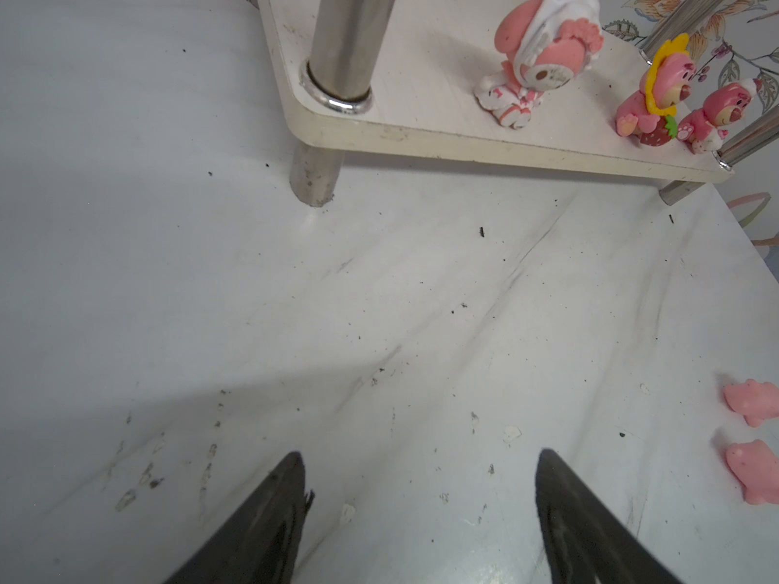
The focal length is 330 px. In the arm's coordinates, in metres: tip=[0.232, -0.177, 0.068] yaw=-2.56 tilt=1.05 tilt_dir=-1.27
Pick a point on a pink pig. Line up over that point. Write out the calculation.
Pink pig: pixel (769, 477)
Going straight down, the gripper lands at: (358, 477)
Gap right in the image ~ 0.298 m
Gap up in the image ~ -0.002 m
Image right, in the arm's axes = (cos(yaw), sin(yaw)) = (cos(-2.56), sin(-2.56)) = (-0.836, -0.549)
Image up, in the arm's axes = (-sin(yaw), cos(yaw)) = (0.549, -0.836)
Move = gap right * image right + gap up * image up = 0.298 * (-0.836, -0.549) + (-0.002) * (0.549, -0.836) = (-0.250, -0.162) m
New position = tip + move = (0.232, -0.177) + (-0.250, -0.162) = (-0.018, -0.339) m
Distance to move = sqrt((-0.250)**2 + (-0.162)**2) = 0.298 m
Lined up to begin with (within 0.02 m)? 0.298 >= 0.02, so no
